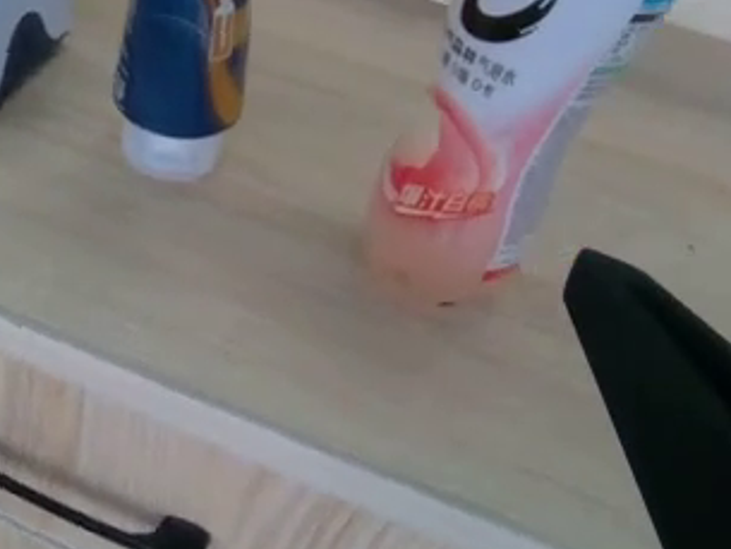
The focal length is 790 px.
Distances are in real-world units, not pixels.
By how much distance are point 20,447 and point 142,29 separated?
6.82 inches

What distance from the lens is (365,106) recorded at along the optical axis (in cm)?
44.0

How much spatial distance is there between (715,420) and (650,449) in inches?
0.54

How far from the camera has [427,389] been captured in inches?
11.86

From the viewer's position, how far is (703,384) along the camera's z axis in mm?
101

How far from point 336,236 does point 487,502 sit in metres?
0.13

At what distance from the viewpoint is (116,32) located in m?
0.43

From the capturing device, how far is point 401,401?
294 millimetres

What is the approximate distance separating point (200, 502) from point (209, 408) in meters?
0.04

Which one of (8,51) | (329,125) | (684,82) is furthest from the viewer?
(684,82)

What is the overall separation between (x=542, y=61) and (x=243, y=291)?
0.14 m

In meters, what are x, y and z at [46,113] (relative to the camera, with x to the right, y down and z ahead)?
(-0.153, -0.078, 0.360)

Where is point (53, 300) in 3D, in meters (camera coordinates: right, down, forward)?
(-0.117, 0.010, 0.280)

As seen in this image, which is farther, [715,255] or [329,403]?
[715,255]

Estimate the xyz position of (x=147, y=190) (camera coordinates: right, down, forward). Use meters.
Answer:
(-0.097, -0.037, 0.338)

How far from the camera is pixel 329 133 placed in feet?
1.35

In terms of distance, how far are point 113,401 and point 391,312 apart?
119 millimetres

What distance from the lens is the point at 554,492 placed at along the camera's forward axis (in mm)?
284

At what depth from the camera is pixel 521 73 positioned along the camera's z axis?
258mm

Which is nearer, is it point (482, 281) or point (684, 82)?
point (482, 281)

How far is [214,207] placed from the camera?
0.34 metres

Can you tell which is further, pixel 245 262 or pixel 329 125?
pixel 329 125

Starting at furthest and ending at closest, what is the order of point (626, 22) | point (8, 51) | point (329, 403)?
point (8, 51), point (329, 403), point (626, 22)
